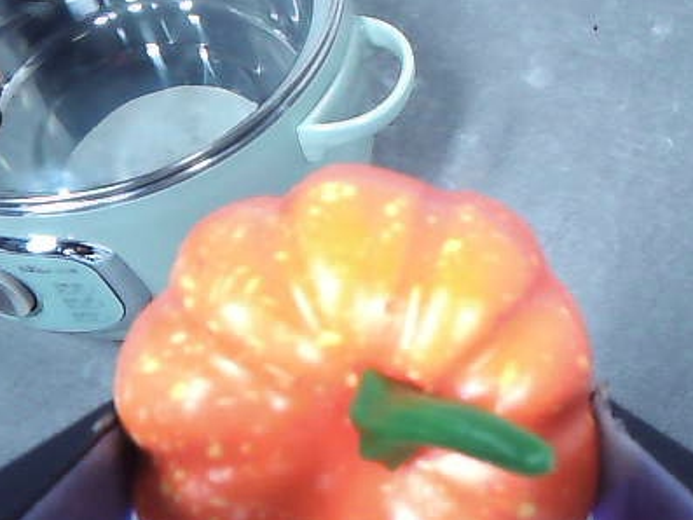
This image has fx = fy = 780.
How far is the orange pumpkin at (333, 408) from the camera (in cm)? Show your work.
Actual size ~ 6.4 cm
Edges: (121, 420), (589, 394)
Apparent size = sqrt((589 - 121)**2 + (420 - 394)**2) = 469 px
Distance from the camera = focal length * actual size / apparent size = 780 * 6.4 / 469 = 10.6 cm
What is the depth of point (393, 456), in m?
0.100
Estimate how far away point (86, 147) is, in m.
0.460
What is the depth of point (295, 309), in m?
0.103
